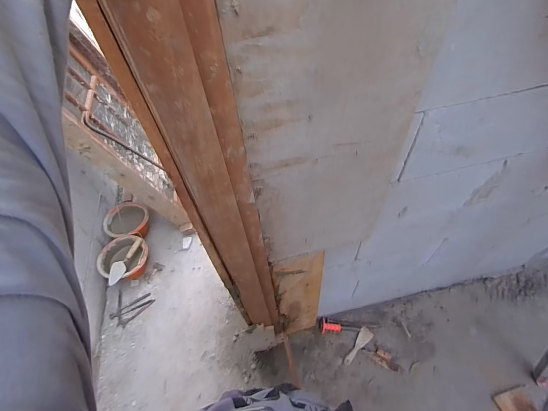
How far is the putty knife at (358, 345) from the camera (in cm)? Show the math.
Edge pixels: (371, 330), (343, 362)
Physical size across the line of sight ≈ 20.7 cm
Size in pixels = √((371 − 343)² + (362 − 330)²) = 43 px
Focal length ≈ 300 px
Distance = focal length × physical size / size in pixels = 300 × 20.7 / 43 = 144.4 cm
